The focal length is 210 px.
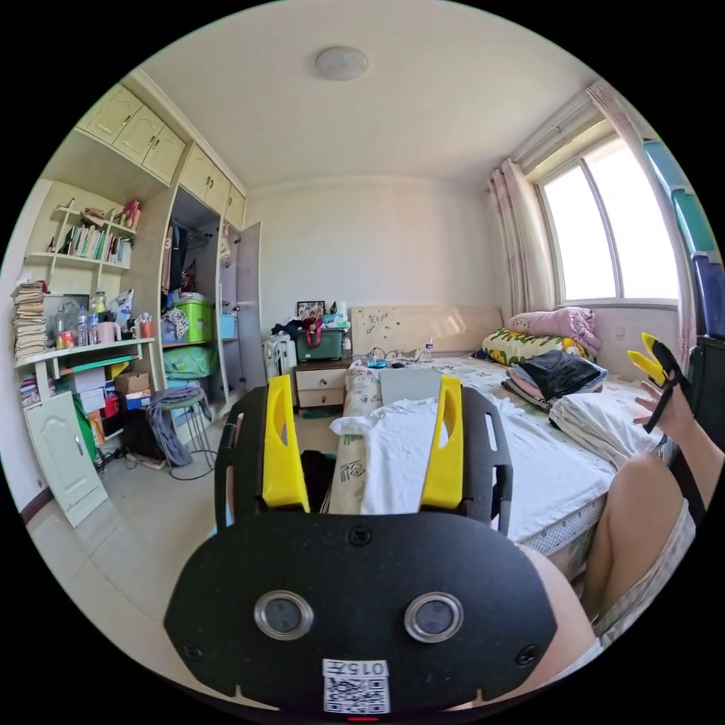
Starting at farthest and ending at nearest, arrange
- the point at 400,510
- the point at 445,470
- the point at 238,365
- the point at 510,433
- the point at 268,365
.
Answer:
the point at 238,365
the point at 268,365
the point at 510,433
the point at 400,510
the point at 445,470

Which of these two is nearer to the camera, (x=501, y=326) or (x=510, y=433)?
(x=510, y=433)

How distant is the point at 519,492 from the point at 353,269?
2.880 metres

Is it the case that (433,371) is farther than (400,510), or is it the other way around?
(433,371)

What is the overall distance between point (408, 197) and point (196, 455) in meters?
4.080

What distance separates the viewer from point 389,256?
8.727 feet

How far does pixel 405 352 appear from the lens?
2.418 m

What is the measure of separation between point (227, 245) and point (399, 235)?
2462 millimetres

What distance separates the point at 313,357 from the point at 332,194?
2.447 m

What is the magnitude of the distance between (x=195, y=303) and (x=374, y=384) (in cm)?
213.2

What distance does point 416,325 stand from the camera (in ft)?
9.087

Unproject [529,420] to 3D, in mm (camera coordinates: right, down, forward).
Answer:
(665, 206, 693)

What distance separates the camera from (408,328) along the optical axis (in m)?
2.761

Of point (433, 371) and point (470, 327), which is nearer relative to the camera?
point (433, 371)

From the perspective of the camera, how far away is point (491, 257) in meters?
2.680

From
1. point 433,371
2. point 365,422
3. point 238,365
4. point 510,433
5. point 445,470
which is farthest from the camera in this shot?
point 238,365

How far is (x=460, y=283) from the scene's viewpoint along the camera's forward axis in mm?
2754

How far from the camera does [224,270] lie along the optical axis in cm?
245.3

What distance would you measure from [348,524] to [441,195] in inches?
151.77

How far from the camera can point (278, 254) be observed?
2.591 metres

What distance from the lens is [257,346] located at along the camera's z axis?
2.685 m

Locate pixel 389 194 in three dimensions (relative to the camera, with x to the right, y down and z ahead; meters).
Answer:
(0.355, -2.587, 2.492)

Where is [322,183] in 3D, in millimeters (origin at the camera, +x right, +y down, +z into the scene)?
(-647, -2819, 2446)
